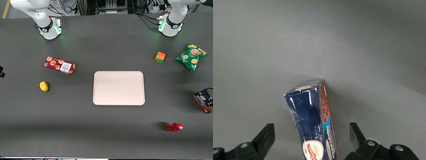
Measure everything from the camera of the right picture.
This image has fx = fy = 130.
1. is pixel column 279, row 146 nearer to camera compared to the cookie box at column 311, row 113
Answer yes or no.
No
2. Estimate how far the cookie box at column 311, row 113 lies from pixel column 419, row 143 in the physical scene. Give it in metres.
About 0.25 metres
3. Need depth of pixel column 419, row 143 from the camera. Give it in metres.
About 0.24 metres
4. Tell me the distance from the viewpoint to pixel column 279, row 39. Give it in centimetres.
About 25 centimetres
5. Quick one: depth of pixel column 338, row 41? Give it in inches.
About 10 inches
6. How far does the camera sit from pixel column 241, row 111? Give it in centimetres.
About 25 centimetres
